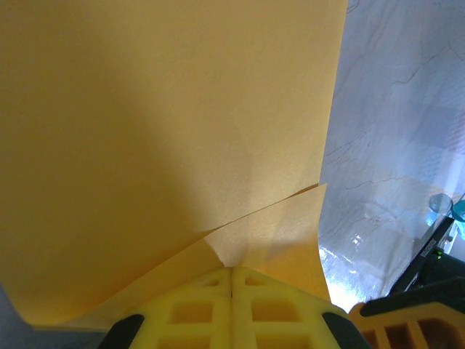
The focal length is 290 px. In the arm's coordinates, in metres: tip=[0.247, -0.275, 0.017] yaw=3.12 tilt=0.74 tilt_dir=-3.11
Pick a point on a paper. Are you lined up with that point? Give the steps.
Paper: at (168, 131)
Going straight down, the gripper lands at: (227, 280)
Error right in the picture ≈ -0.017 m
Error up in the picture ≈ 0.054 m
Picture right, in the arm's axes = (cos(yaw), sin(yaw)) = (cos(3.12), sin(3.12)) = (-1.000, 0.022)
Picture up, in the arm's axes = (-sin(yaw), cos(yaw)) = (-0.022, -1.000)
Move = error right × picture right + error up × picture up = -0.017 × (-1.000, 0.022) + 0.054 × (-0.022, -1.000) = (0.016, -0.054) m
New position = tip + move = (0.247, -0.275) + (0.016, -0.054) = (0.263, -0.329) m
Length of the move = √(0.016² + (-0.054)²) = 0.056 m
Lined up (within 0.02 m)? 0.056 ≥ 0.02, so no
